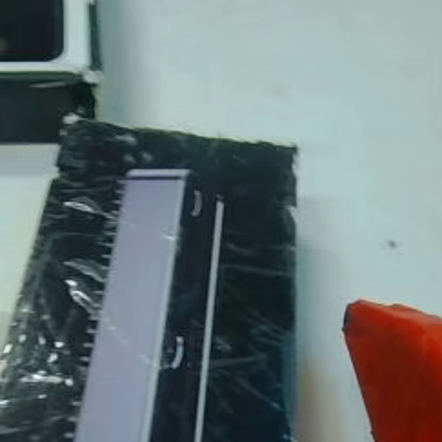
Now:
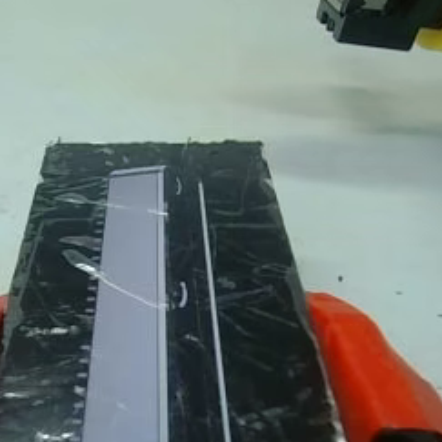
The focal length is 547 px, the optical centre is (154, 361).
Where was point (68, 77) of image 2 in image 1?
out of view
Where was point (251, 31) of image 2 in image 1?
out of view
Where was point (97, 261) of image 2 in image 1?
moved
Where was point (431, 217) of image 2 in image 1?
out of view
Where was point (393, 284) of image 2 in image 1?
out of view
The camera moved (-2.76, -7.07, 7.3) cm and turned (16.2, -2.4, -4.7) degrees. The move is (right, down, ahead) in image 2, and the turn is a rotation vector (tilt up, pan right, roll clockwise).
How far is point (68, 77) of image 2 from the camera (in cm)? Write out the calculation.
Match in image 1: out of view, so can't triangulate
Depth ≈ 26.7 cm
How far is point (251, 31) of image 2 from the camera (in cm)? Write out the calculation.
Match in image 1: out of view, so can't triangulate
Depth ≈ 31.6 cm
